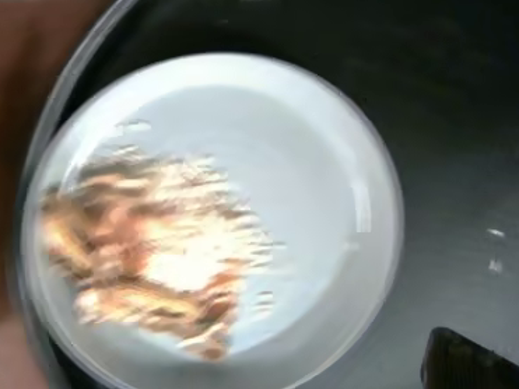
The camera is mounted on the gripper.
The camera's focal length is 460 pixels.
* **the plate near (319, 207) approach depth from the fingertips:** 15.2 centimeters.
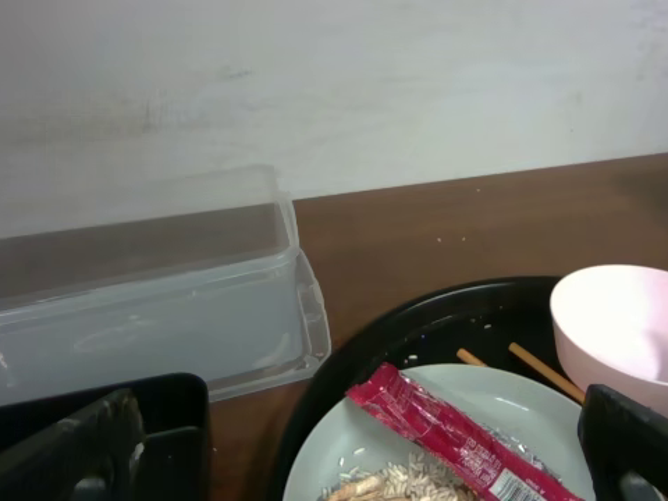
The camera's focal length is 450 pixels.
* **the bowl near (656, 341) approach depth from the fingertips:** 20.1 centimeters.
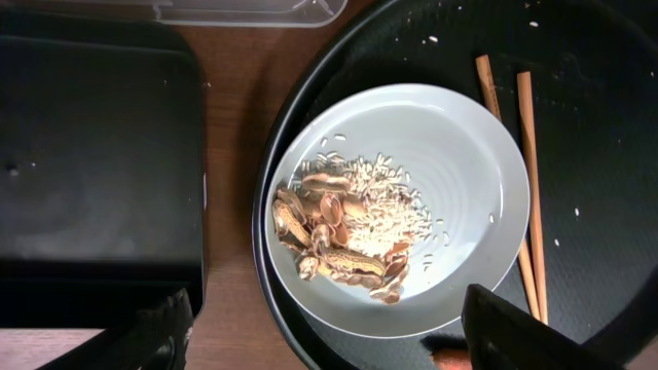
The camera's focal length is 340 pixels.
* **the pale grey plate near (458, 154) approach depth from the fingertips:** 15.7 centimeters.
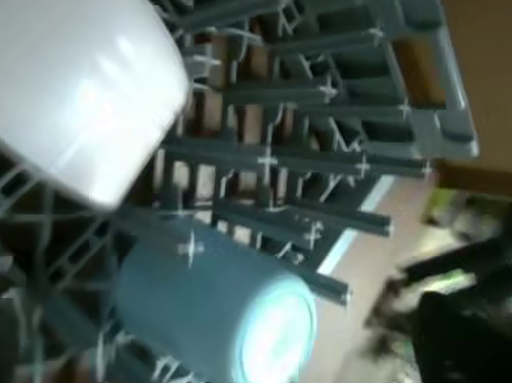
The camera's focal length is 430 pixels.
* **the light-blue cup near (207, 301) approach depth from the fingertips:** 6.9 centimeters.
